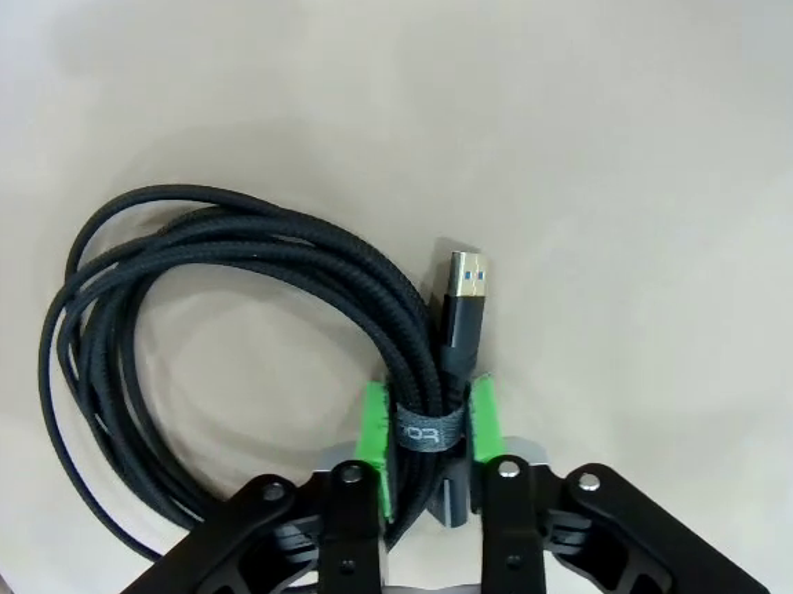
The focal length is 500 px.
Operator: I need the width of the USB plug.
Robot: 1.1 cm
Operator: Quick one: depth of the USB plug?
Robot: 13.2 cm
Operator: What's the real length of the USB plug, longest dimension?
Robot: 3.4 cm
